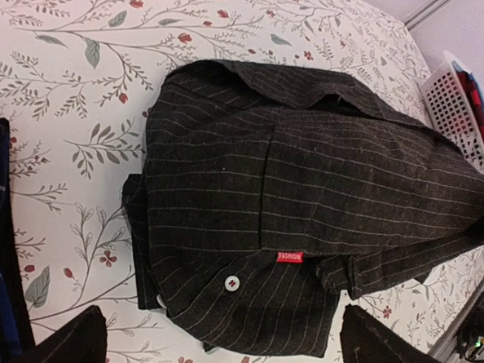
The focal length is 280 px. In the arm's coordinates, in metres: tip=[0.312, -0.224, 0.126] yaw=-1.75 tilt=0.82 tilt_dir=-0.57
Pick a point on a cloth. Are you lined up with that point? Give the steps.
Cloth: pixel (271, 159)
Going straight down, the gripper lands at: (176, 300)
Error right in the picture ≈ 0.044 m
Error up in the picture ≈ 0.083 m
Picture right, in the arm's axes = (cos(yaw), sin(yaw)) = (cos(-1.75), sin(-1.75)) = (-0.178, -0.984)
Picture up, in the arm's axes = (-sin(yaw), cos(yaw)) = (0.984, -0.178)
Move = error right × picture right + error up × picture up = 0.044 × (-0.178, -0.984) + 0.083 × (0.984, -0.178) = (0.074, -0.058) m
Goal = tip + move = (0.312, -0.224) + (0.074, -0.058) = (0.386, -0.282) m
Distance to move = √(0.074² + (-0.058)²) = 0.094 m
Lined up (within 0.02 m)? 0.094 ≥ 0.02, so no
